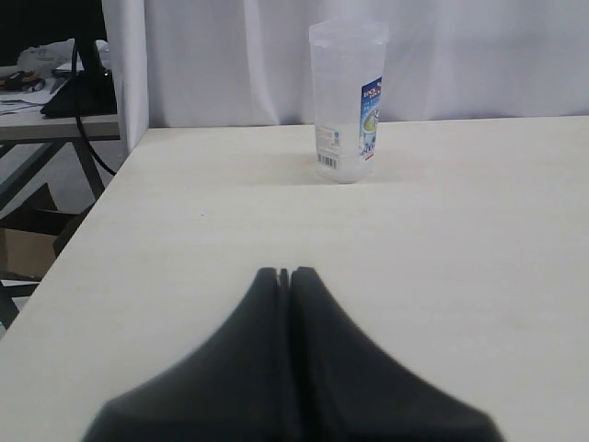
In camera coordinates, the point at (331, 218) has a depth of 47 cm.
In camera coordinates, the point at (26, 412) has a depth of 30 cm.
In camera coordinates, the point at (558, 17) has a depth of 60 cm.
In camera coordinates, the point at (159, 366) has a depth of 33 cm.
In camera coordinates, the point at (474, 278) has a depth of 39 cm.
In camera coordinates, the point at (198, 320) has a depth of 36 cm.
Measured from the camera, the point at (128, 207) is 51 cm away.
